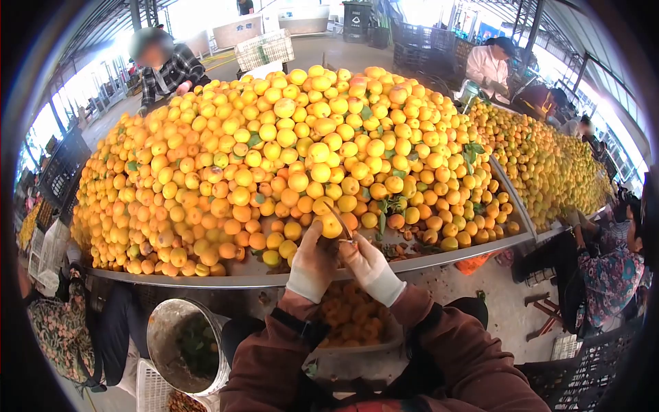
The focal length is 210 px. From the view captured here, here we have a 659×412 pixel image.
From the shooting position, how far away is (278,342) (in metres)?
0.281

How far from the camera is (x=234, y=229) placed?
488 millimetres

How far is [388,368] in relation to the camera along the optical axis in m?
0.686

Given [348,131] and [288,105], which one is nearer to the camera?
[288,105]

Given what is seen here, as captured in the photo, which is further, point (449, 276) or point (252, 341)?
point (449, 276)

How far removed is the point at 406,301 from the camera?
30.4 cm

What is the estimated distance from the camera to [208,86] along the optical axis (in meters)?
0.590

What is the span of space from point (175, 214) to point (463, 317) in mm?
691

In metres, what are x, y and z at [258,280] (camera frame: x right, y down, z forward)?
(-0.177, 0.138, 0.442)

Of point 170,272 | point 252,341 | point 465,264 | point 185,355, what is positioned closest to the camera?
point 252,341

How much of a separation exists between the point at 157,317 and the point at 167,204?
38.9cm

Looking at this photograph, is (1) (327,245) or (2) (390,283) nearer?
(2) (390,283)

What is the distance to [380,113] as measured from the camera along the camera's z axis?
0.545 m

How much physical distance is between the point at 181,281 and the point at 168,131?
1.377ft

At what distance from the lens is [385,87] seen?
0.542 meters

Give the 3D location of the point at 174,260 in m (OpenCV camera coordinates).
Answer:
(-0.391, 0.099, 0.391)

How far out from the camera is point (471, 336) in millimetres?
260

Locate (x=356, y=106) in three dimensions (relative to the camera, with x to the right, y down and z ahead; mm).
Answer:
(52, -305, 514)

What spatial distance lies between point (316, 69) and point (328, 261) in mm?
522

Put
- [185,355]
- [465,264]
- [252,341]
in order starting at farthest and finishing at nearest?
[465,264] > [185,355] > [252,341]

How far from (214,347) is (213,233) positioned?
1.379 feet

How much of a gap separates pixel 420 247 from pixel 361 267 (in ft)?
0.917

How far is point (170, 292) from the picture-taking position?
0.788 metres
